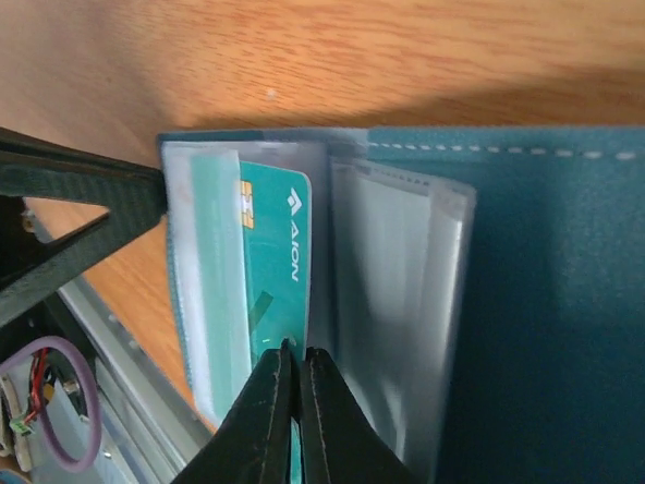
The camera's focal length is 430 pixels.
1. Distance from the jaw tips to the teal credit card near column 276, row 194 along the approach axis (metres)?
0.014 m.
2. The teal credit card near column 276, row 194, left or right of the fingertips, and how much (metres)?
Left by 0.004 m.
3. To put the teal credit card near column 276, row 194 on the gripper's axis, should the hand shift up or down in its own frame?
Up.
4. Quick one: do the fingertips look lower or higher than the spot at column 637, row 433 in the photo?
Higher.
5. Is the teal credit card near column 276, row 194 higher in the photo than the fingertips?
Yes.
